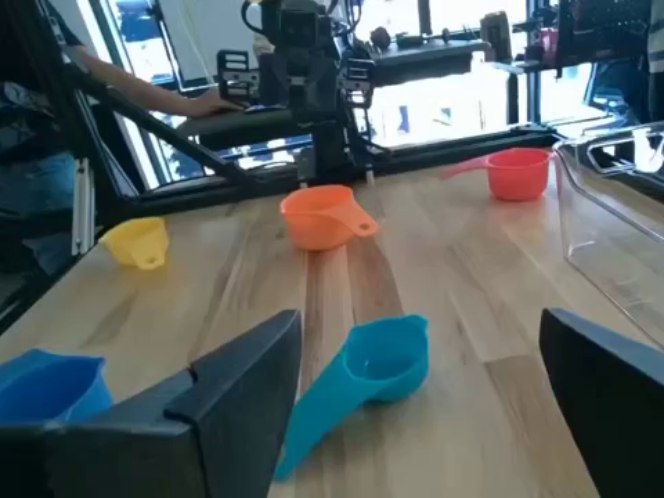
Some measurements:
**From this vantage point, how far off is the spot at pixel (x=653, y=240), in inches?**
I'd estimate 16.1 in.

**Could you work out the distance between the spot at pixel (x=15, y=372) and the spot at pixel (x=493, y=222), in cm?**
I'd say 46.2 cm.

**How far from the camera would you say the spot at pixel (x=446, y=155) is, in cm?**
It's roughly 74.2 cm from the lens.

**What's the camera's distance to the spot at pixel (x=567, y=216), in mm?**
Around 459 mm.

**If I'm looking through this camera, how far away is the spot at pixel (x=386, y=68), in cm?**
The spot at pixel (x=386, y=68) sits about 114.3 cm away.

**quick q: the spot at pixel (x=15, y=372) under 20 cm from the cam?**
no

